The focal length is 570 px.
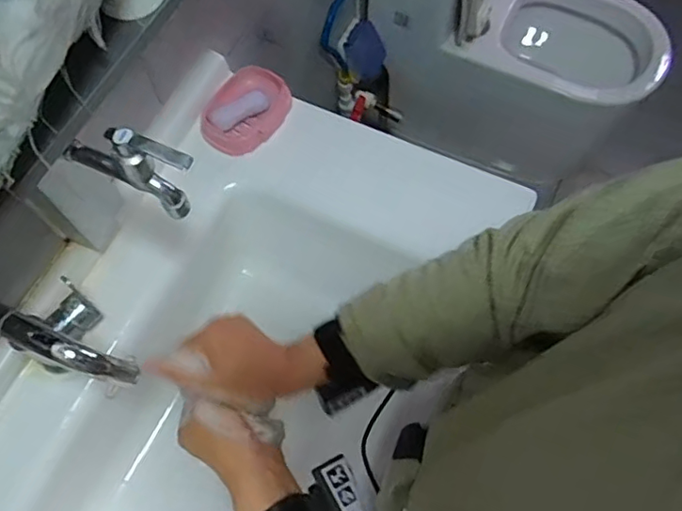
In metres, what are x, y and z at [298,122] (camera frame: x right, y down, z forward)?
(-0.059, -0.184, 0.786)

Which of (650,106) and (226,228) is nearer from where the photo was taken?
(226,228)

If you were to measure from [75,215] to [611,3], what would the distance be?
1342mm

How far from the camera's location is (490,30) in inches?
52.82

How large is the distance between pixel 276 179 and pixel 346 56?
696 mm

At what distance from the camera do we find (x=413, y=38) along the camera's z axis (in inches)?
53.14

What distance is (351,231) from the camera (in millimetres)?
796

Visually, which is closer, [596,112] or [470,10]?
[470,10]

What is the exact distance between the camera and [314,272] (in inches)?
32.97

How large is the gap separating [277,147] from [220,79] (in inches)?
5.96

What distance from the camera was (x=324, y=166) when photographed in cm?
78.8

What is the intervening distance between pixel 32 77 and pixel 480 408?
15.39 inches

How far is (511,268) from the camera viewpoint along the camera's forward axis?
0.458 meters

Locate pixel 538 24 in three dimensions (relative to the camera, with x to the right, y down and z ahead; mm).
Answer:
(502, -588, 1467)

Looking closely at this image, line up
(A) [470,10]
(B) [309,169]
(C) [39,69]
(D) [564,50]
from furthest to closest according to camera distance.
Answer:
(D) [564,50]
(A) [470,10]
(B) [309,169]
(C) [39,69]

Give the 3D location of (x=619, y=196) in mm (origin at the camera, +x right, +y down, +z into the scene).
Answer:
(191, -41, 399)

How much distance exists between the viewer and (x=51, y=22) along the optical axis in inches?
13.58

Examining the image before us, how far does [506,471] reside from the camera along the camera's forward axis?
0.365 m

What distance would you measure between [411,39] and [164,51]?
0.785m

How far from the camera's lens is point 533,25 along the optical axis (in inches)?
58.19

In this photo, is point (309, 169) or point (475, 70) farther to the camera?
point (475, 70)

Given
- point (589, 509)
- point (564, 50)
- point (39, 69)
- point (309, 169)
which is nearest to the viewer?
point (589, 509)

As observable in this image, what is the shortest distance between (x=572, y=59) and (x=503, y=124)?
227mm
